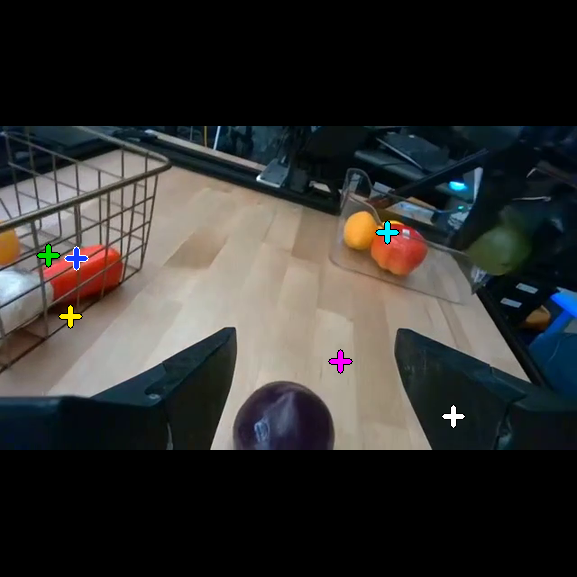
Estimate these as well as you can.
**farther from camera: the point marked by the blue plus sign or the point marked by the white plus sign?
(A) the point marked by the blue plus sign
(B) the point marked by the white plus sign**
A

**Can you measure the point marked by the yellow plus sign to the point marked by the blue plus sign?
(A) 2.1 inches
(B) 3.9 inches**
A

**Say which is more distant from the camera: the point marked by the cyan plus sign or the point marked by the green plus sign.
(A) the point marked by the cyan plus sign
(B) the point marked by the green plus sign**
A

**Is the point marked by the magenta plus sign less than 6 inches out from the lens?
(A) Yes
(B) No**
B

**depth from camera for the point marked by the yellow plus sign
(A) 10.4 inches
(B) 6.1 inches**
A

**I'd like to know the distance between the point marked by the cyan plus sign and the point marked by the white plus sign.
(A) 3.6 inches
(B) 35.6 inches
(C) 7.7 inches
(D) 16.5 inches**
D

